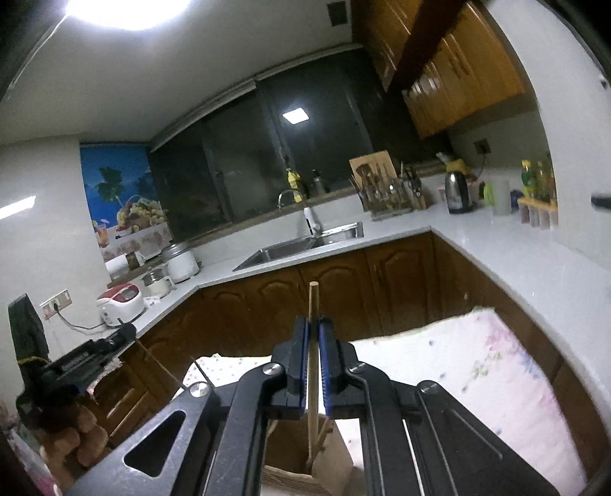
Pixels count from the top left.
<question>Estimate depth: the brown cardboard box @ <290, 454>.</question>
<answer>0.22 metres.</answer>
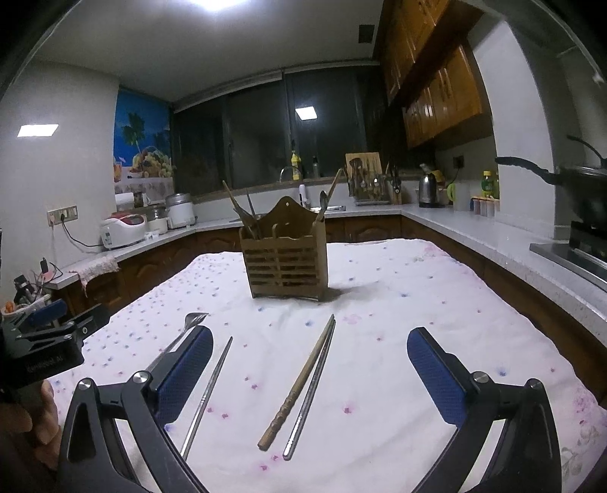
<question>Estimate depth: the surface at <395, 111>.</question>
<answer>1.68 metres.</answer>
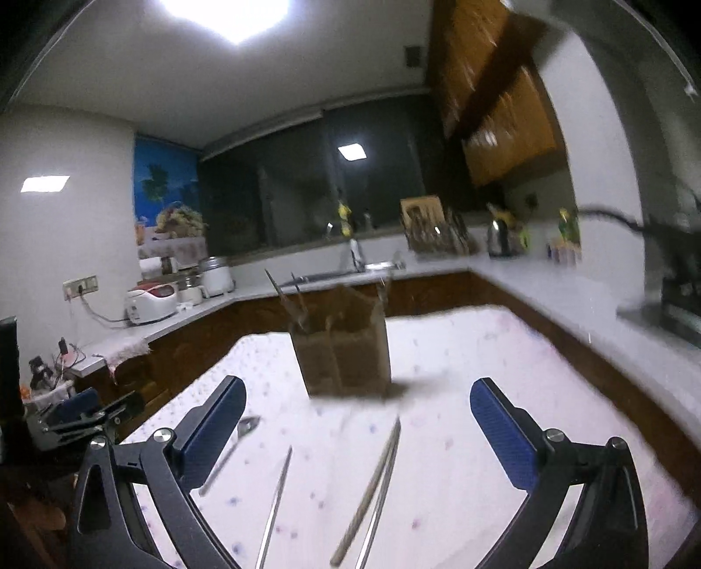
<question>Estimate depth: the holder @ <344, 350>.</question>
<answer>0.40 metres.</answer>
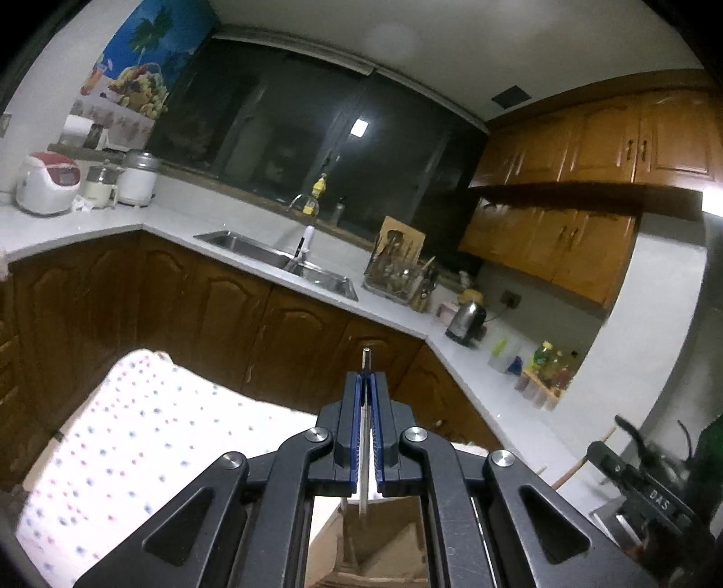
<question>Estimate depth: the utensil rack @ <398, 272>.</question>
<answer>1.62 metres.</answer>
